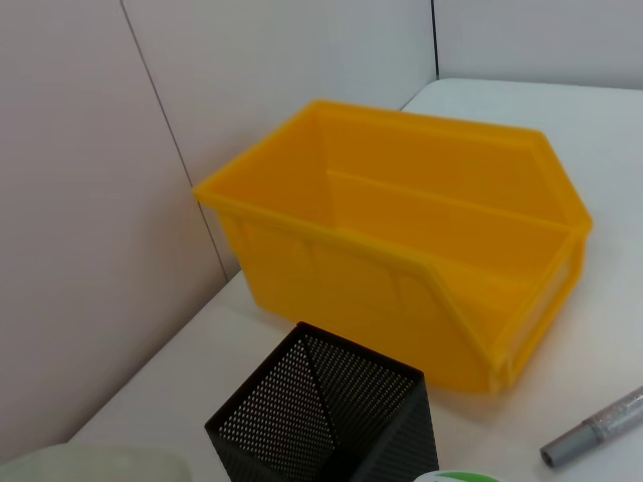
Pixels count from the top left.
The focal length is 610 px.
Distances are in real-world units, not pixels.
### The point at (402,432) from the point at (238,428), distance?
7.7 cm

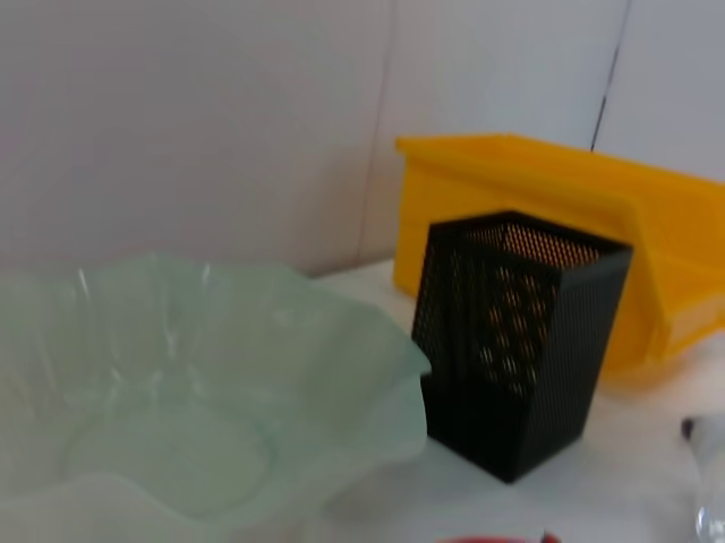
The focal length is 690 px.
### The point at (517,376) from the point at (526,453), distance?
3.9 cm

